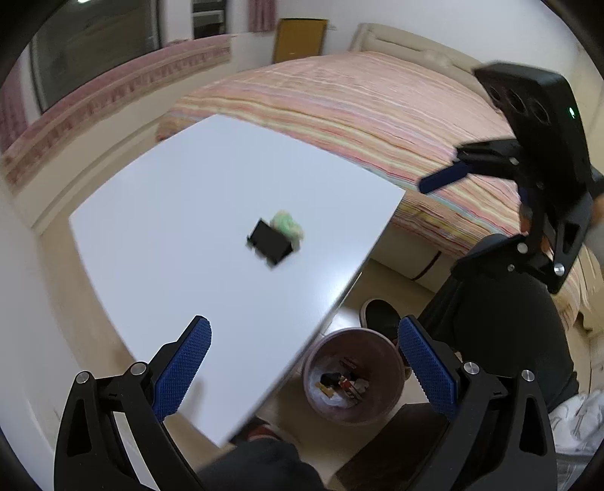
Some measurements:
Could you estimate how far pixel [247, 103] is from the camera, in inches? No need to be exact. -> 24 in
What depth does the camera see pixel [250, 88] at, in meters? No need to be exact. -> 0.67 m
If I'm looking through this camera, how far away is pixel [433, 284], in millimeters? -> 633 mm
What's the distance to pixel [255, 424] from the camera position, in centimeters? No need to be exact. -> 44 cm
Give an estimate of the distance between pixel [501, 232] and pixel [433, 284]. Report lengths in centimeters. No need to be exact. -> 29 cm
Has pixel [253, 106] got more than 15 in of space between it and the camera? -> yes
